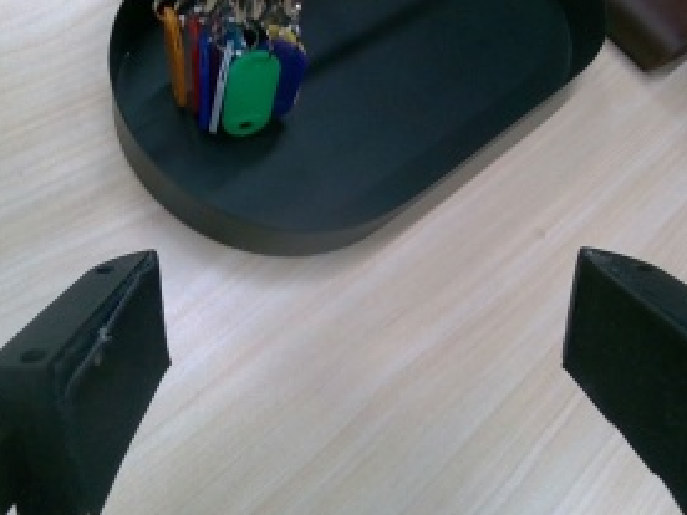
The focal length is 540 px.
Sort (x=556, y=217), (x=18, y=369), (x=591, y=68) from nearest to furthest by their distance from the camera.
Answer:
(x=18, y=369)
(x=556, y=217)
(x=591, y=68)

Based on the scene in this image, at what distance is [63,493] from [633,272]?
88mm

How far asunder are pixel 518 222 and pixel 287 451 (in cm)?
16.1

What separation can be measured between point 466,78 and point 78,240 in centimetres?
21.8

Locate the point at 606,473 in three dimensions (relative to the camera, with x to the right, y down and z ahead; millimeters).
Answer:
(116, 96, 246)

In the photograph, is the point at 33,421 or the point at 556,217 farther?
the point at 556,217

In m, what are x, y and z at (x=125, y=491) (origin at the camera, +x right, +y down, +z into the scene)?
(-0.076, 0.082, 0.186)

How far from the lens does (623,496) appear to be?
0.245 m

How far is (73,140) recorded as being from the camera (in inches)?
8.77

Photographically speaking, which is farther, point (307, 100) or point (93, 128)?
point (307, 100)

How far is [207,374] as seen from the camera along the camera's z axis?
20.8cm

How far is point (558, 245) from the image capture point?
0.928 feet

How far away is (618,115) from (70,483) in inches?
13.85

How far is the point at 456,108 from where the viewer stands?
293mm

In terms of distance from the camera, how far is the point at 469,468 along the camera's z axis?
0.228m

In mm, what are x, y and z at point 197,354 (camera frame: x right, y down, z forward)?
(-57, 38, 209)

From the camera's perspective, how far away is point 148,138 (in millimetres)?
231

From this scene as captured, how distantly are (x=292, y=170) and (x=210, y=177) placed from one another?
38 millimetres

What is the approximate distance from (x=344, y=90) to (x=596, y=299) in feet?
0.684

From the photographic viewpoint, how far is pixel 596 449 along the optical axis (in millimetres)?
249

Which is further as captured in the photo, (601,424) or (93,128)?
(601,424)

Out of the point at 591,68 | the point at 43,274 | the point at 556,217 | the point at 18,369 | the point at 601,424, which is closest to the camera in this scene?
the point at 18,369

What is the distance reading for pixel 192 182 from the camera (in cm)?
23.1
